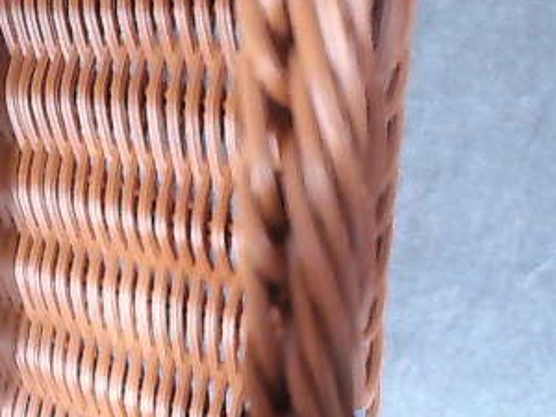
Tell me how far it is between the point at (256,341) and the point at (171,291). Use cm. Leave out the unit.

8.5

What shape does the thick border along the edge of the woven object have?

It is a rope-like twist of slanted, rounded strands.

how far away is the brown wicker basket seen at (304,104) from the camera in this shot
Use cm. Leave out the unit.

9.9

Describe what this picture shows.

It is a close-up of a brown wicker basket with a braided edge, next to a plain blue-grey surface.

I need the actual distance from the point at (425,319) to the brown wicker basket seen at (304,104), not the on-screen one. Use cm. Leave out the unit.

22.9

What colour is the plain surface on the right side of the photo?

It is a greyish blue.

